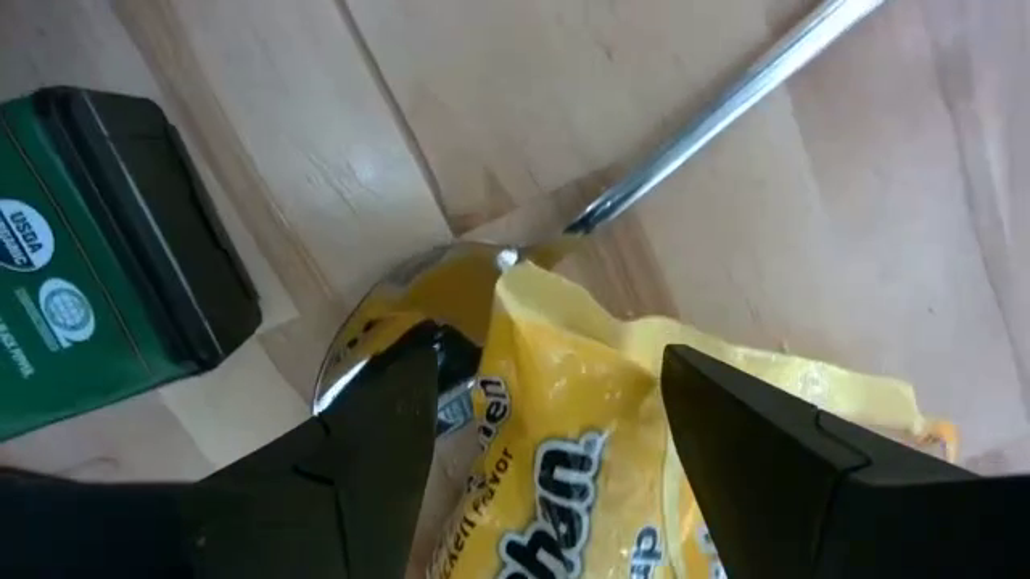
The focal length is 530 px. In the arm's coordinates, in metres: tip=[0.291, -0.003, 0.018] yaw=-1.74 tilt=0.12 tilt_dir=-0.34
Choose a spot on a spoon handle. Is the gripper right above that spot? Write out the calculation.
Spoon handle: at (726, 111)
Going straight down, the gripper lands at: (563, 373)
Offset right in the image ≈ 0.041 m
Offset up in the image ≈ 0.055 m
Image right, in the arm's axes = (cos(yaw), sin(yaw)) = (cos(-1.74), sin(-1.74)) = (-0.168, -0.986)
Image up, in the arm's axes = (-sin(yaw), cos(yaw)) = (0.986, -0.168)
Move = offset right * image right + offset up * image up = 0.041 * (-0.168, -0.986) + 0.055 * (0.986, -0.168) = (0.047, -0.050) m
New position = tip + move = (0.291, -0.003) + (0.047, -0.050) = (0.338, -0.053) m
Length of the move = sqrt(0.047^2 + (-0.050)^2) = 0.069 m
Lined up (within 0.02 m)? 0.069 >= 0.02, so no
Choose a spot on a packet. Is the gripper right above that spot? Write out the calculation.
Packet: at (646, 467)
Going straight down, the gripper lands at: (563, 373)
Offset right in the image ≈ 0.017 m
Offset up in the image ≈ -0.017 m
Image right, in the arm's axes = (cos(yaw), sin(yaw)) = (cos(-1.74), sin(-1.74)) = (-0.168, -0.986)
Image up, in the arm's axes = (-sin(yaw), cos(yaw)) = (0.986, -0.168)
Move = offset right * image right + offset up * image up = 0.017 * (-0.168, -0.986) + (-0.017) * (0.986, -0.168) = (-0.020, -0.014) m
New position = tip + move = (0.291, -0.003) + (-0.020, -0.014) = (0.271, -0.017) m
Length of the move = sqrt((-0.020)^2 + (-0.014)^2) = 0.024 m
Lined up (within 0.02 m)? 0.024 >= 0.02, so no
